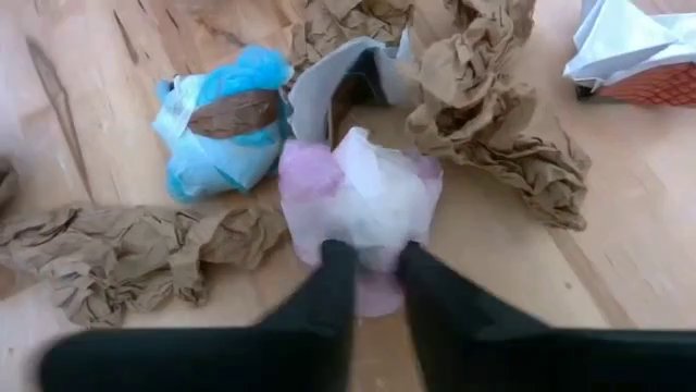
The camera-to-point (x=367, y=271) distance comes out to 10.6 centimetres.
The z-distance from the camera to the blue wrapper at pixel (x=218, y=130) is 12.0 centimetres.
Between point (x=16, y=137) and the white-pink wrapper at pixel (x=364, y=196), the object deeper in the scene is point (x=16, y=137).
